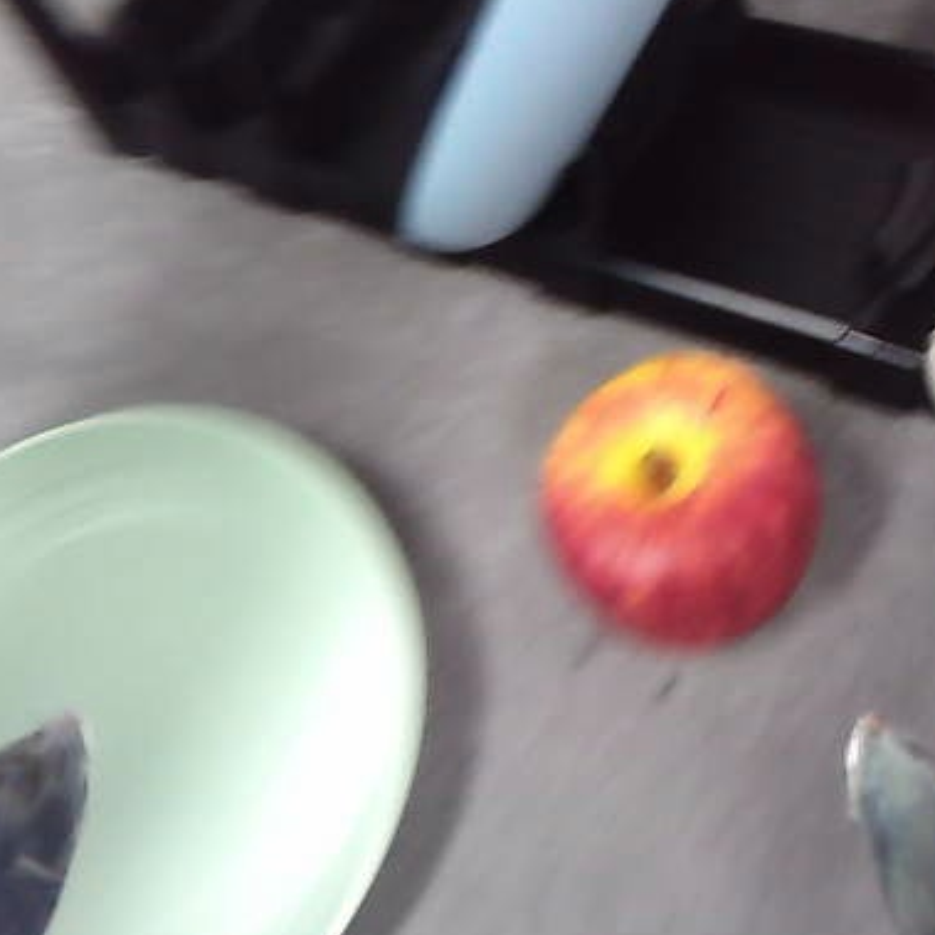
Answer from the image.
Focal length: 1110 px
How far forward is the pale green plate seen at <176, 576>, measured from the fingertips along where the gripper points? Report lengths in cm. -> About 21.4 cm.
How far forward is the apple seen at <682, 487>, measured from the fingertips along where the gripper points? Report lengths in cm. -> About 13.6 cm.
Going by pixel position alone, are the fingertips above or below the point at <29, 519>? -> In the 2D image, the fingertips are below the point at <29, 519>.
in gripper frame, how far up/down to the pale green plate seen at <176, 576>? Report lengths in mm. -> It's 69 mm down.
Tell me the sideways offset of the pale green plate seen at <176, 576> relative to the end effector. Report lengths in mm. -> 97 mm left or so.
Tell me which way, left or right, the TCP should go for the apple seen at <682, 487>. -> Easy: right.
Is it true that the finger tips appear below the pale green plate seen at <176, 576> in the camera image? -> Yes.
